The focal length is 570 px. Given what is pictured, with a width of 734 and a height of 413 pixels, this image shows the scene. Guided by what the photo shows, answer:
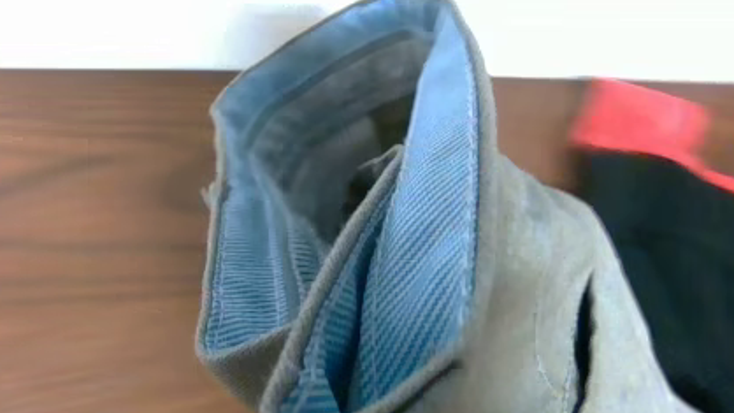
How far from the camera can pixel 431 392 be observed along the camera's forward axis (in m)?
0.07

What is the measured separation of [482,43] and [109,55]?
25.8 centimetres

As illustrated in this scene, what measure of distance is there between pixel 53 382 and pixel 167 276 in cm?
8.1

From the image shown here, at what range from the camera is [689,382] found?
0.39m

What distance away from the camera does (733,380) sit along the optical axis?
400mm

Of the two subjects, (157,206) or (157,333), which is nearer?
(157,333)

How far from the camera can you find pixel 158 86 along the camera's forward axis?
0.37m

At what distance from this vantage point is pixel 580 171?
0.45 m

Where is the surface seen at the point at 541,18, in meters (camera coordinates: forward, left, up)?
(0.423, -0.125, 0.135)

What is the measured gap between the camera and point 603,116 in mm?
467

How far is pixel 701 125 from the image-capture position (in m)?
0.55

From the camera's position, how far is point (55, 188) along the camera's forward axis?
0.32m

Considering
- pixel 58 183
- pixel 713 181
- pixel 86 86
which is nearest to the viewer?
pixel 58 183

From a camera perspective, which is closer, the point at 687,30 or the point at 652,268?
the point at 652,268

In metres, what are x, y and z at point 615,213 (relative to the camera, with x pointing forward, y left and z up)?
(0.432, -0.183, -0.006)

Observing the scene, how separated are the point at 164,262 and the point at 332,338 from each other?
0.27m

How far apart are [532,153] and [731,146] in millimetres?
225

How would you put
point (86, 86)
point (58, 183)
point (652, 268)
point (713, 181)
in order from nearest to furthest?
point (58, 183), point (86, 86), point (652, 268), point (713, 181)

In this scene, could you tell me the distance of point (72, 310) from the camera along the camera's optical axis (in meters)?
0.30

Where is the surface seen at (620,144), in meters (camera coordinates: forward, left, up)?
(0.460, -0.198, 0.048)

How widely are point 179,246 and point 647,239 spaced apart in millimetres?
334

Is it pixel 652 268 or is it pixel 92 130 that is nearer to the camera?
pixel 92 130

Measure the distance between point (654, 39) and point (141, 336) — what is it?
1.495 feet
